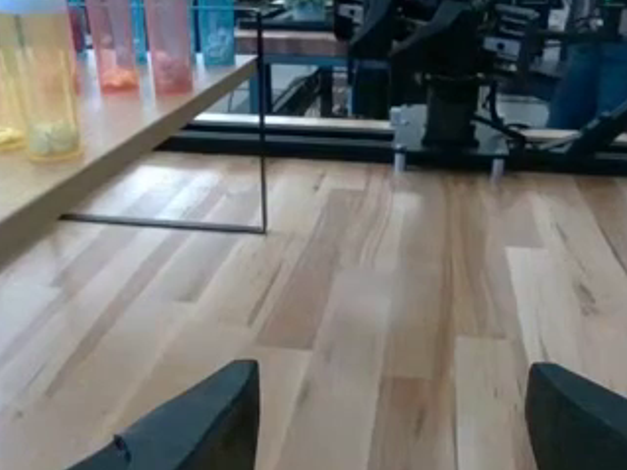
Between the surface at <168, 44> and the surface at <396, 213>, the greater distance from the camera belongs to the surface at <396, 213>.
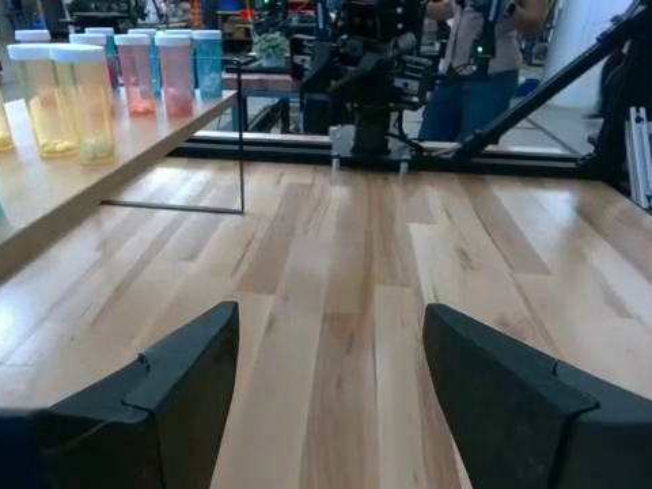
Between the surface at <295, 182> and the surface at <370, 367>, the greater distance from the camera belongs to the surface at <295, 182>.
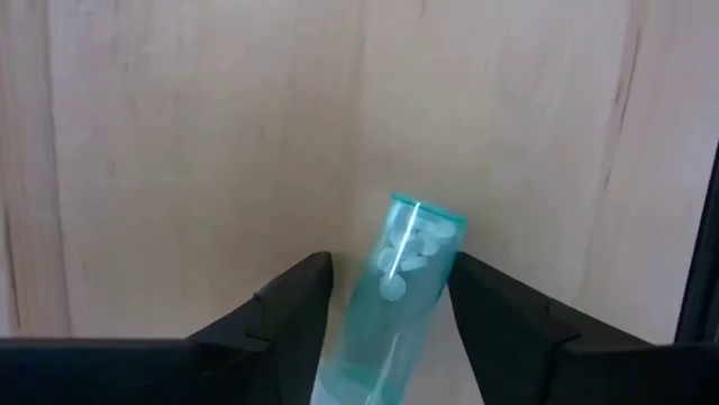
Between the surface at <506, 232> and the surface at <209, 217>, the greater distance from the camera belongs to the surface at <506, 232>.
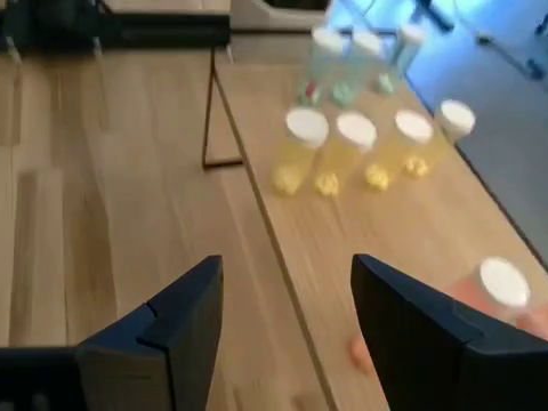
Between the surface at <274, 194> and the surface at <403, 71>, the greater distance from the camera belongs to the surface at <403, 71>.
